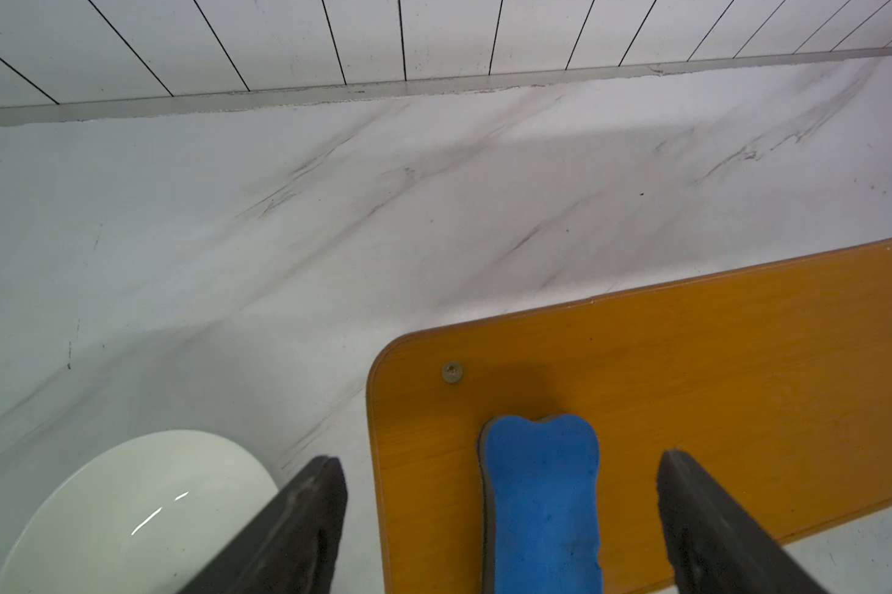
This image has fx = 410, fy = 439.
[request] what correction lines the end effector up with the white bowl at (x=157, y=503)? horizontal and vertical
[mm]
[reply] Left: 188 mm, down: 142 mm
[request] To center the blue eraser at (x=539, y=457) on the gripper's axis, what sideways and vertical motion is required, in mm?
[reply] Right: 16 mm, down: 27 mm
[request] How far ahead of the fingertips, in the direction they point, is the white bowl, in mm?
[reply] About 81 mm
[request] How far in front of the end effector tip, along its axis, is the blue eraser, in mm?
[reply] About 23 mm
